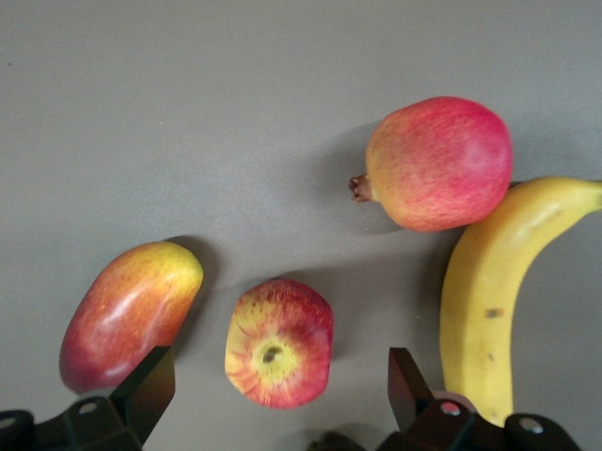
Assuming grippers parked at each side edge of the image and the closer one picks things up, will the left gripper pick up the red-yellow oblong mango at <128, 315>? yes
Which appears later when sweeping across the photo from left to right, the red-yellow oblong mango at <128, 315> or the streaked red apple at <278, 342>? the streaked red apple
